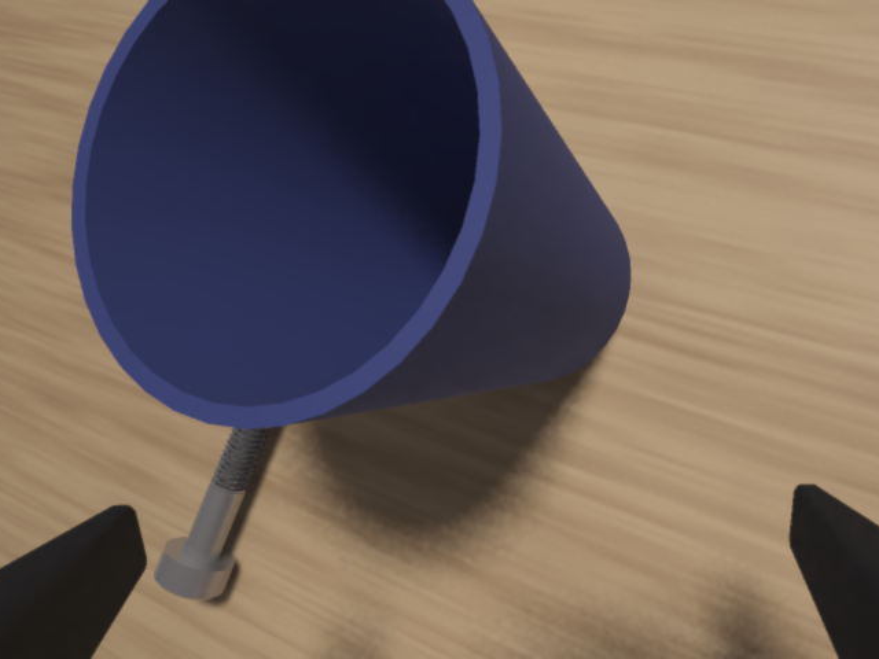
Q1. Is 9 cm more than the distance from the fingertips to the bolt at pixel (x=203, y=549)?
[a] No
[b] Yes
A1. [a] No

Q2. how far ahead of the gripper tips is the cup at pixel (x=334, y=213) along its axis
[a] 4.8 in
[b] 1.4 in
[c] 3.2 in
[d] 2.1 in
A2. [c] 3.2 in

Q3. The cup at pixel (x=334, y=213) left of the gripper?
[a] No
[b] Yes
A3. [b] Yes

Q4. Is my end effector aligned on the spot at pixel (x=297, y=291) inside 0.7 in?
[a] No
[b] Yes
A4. [a] No

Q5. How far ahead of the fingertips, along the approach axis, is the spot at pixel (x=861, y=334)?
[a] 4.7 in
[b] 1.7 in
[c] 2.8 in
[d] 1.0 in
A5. [c] 2.8 in

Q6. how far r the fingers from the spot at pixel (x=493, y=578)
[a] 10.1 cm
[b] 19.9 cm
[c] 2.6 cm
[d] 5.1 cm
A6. [a] 10.1 cm

